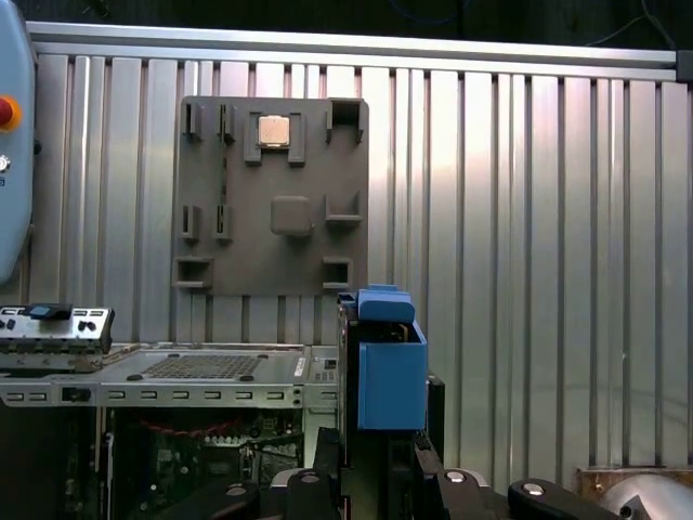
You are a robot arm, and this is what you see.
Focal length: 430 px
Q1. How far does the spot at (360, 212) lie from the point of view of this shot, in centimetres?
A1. Depth: 44.8 centimetres.

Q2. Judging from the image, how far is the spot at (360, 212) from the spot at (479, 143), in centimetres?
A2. 16.7 centimetres

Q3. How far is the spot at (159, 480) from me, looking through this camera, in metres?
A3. It's 0.445 metres away.

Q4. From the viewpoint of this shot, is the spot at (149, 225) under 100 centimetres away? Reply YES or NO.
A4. YES

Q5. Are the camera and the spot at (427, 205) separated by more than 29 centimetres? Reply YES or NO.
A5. YES

